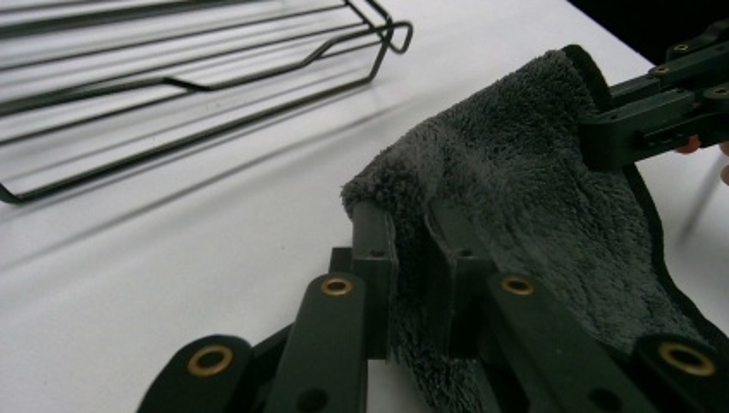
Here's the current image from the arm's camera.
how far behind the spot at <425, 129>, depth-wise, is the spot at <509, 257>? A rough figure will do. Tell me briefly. 4 centimeters.
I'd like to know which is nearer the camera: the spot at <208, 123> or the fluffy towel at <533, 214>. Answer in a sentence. The fluffy towel at <533, 214> is the nearer one.
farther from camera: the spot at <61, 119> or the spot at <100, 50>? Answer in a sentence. I'd go with the spot at <100, 50>.
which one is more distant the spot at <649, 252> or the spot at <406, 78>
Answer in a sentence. The spot at <406, 78> is farther.
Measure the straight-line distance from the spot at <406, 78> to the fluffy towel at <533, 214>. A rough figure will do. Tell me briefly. Just about 14 centimeters.
